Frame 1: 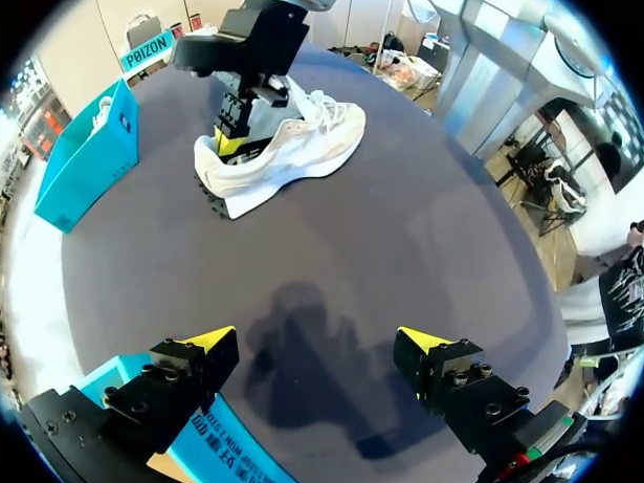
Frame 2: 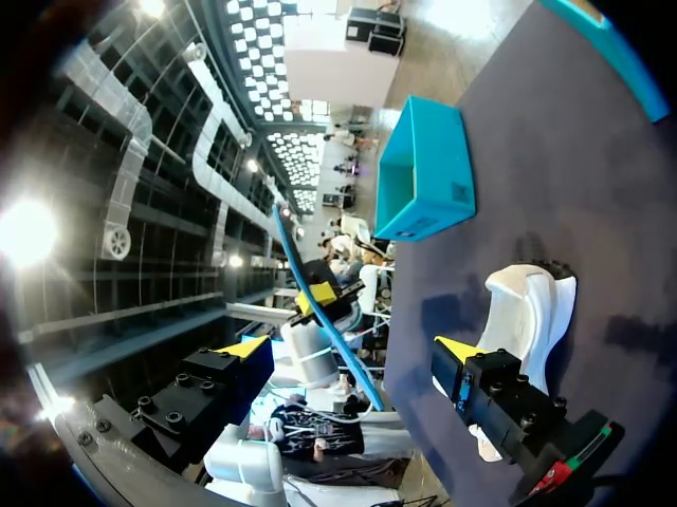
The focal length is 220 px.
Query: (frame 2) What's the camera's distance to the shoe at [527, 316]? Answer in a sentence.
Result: The photo places the shoe at [527, 316] at a depth of 172mm.
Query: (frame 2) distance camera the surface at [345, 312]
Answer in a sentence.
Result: In camera coordinates, the surface at [345, 312] has a depth of 357mm.
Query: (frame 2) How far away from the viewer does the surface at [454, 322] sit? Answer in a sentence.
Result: Relative to the camera, the surface at [454, 322] sits at a depth of 460mm.
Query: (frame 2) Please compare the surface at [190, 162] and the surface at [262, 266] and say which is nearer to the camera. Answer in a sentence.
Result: The surface at [190, 162] and the surface at [262, 266] differ in depth, and the closer of them is the surface at [190, 162].
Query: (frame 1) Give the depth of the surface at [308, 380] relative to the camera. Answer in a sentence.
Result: In camera coordinates, the surface at [308, 380] has a depth of 237mm.
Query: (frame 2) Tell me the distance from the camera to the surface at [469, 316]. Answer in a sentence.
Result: From the lens, the surface at [469, 316] is about 407mm away.
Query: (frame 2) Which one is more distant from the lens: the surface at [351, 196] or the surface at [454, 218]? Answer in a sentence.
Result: Comparing the surface at [351, 196] with the surface at [454, 218], the object at greater depth is the surface at [351, 196].
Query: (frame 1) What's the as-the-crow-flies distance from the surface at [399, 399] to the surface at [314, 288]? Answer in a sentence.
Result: From the surface at [399, 399] to the surface at [314, 288] it is 198mm.
